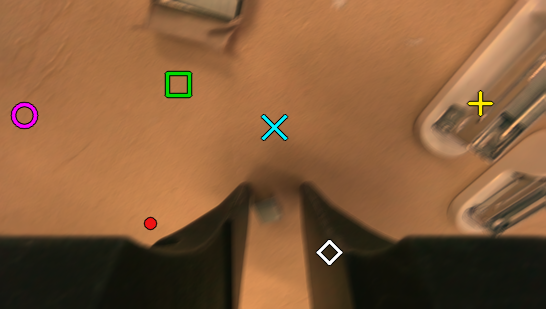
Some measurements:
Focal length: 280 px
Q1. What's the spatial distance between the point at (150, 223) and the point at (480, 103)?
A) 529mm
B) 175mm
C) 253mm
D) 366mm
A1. B

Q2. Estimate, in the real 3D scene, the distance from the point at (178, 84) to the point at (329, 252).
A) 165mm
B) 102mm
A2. B

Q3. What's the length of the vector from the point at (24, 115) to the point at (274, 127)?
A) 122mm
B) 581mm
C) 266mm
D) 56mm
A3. A

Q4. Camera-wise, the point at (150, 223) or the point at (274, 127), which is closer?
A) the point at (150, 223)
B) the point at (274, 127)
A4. B

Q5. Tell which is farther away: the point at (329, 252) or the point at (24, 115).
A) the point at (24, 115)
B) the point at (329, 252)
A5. A

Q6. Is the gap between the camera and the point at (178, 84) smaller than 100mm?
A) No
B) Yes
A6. A

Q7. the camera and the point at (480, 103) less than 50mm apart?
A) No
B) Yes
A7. A

